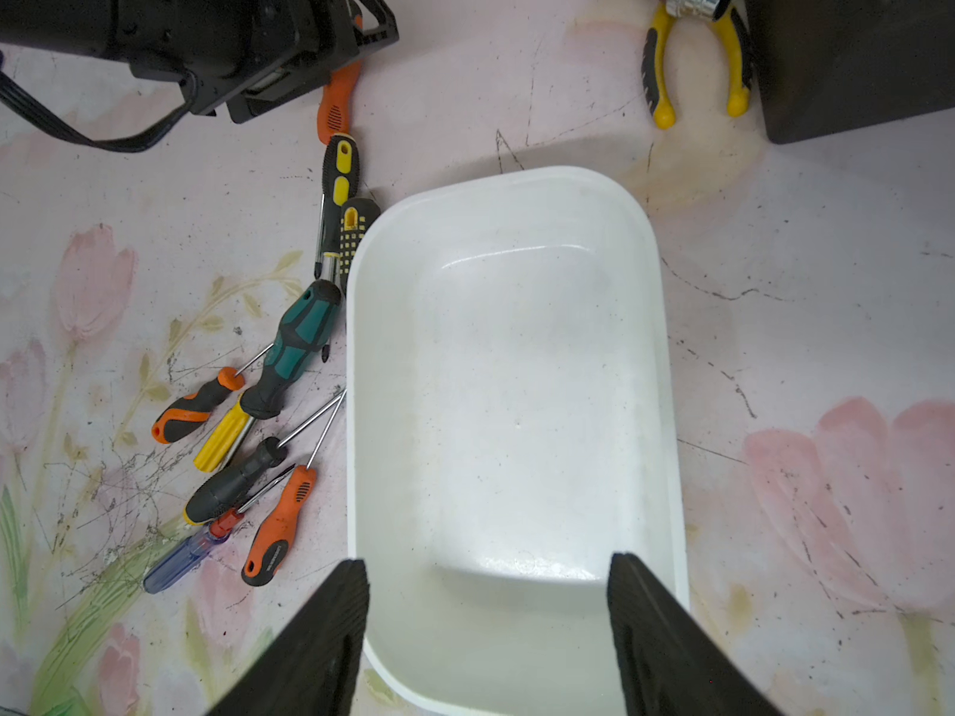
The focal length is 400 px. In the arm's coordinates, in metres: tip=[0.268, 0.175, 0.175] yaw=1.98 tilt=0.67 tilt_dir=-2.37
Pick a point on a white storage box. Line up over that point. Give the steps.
White storage box: pixel (505, 371)
Going straight down, the gripper lands at: (557, 480)
Error right in the image ~ -0.031 m
Error up in the image ~ 0.064 m
Image right, in the arm's axes = (cos(yaw), sin(yaw)) = (cos(1.98), sin(1.98)) = (-0.398, 0.917)
Image up, in the arm's axes = (-sin(yaw), cos(yaw)) = (-0.917, -0.398)
Move = error right * image right + error up * image up = -0.031 * (-0.398, 0.917) + 0.064 * (-0.917, -0.398) = (-0.046, -0.054) m
New position = tip + move = (0.268, 0.175) + (-0.046, -0.054) = (0.222, 0.121) m
Length of the move = sqrt((-0.046)**2 + (-0.054)**2) = 0.071 m
Lined up to begin with (within 0.02 m)? 0.071 >= 0.02, so no
